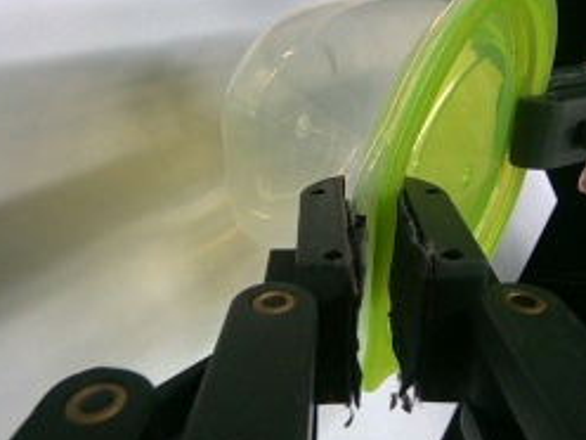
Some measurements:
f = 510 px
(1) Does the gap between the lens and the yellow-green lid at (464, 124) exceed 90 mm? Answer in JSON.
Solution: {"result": true}
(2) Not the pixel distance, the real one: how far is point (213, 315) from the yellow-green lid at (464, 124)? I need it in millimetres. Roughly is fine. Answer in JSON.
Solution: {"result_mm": 110}
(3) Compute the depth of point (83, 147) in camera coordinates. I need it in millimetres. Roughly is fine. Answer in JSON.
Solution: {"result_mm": 172}
